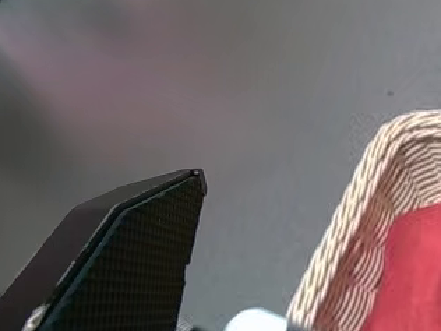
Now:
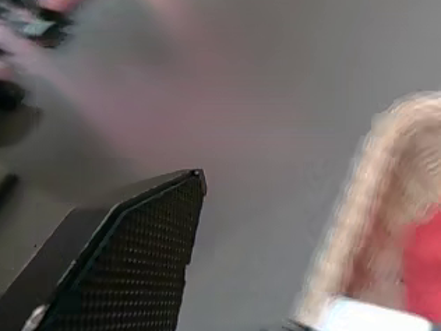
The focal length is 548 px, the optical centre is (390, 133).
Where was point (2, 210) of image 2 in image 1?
out of view
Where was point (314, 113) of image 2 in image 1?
[275, 105]
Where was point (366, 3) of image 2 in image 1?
[338, 1]
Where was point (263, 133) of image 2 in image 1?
[219, 118]
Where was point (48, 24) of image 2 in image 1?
out of view
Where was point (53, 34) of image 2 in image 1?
out of view
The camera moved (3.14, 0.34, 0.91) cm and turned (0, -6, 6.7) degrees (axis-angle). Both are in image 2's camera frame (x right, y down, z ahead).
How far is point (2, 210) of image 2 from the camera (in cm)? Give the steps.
In image 1: out of view, so can't triangulate
Depth by eye ~ 135.3 cm
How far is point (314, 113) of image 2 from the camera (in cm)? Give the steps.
In image 1: (275, 105)
Lens distortion: small
Corrected for the turn = (275, 105) rotated by (0, 6, -6.7) degrees = (331, 116)
Shift in x = 331 - 314 = 17 px
Pixels from centre = 331 - 390 = -59 px
Depth = (focal length * move right - pixels from centre * move ahead) / shift = (548 * 3.14 - (-59) * 0.91) / 17 = (1720.72 - (-53.69)) / 17 = 1774.41 / 17 = 104.4 cm
